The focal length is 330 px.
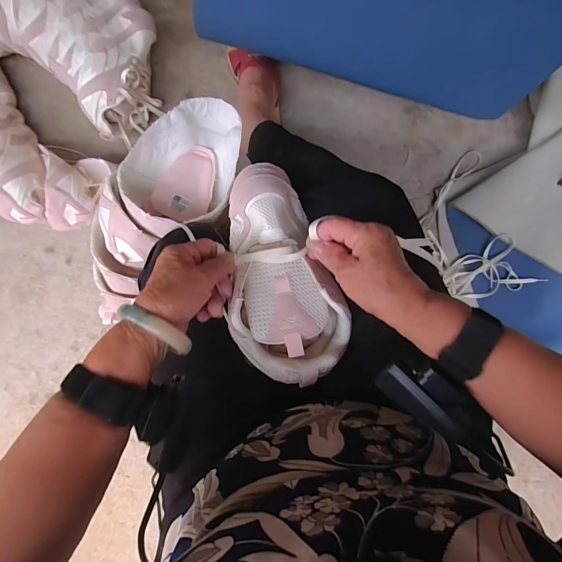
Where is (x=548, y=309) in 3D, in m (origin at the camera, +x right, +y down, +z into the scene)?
(0.568, 0.061, 0.708)

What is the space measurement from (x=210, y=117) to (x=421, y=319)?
16.89 inches

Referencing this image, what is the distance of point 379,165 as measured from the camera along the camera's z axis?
715 mm

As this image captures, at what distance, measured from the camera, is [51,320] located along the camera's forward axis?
77.2 centimetres

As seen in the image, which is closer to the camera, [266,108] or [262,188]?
[262,188]

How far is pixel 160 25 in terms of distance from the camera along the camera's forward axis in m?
0.688

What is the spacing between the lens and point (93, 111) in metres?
0.617

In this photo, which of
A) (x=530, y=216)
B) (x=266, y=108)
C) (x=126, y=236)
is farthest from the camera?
(x=530, y=216)

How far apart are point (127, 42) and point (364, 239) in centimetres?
62.1

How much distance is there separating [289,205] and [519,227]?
22.95 inches

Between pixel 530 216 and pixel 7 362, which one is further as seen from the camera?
pixel 7 362

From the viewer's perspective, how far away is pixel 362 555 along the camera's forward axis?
0.183 metres

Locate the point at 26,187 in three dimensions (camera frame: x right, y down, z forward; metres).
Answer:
(-0.479, -0.176, 0.630)

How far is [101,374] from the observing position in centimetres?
24.0

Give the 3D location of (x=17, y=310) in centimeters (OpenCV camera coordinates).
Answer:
(-61.8, 6.9, 78.2)

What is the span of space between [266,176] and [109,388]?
261mm

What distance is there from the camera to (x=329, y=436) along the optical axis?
0.285m

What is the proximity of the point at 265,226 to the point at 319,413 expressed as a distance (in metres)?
0.194

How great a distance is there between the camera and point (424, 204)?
0.713 meters

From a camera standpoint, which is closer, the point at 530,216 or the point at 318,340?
the point at 318,340

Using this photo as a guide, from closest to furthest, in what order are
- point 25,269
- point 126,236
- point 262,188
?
point 262,188 < point 126,236 < point 25,269

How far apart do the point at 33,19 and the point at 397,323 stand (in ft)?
2.599

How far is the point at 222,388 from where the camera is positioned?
36.1 cm
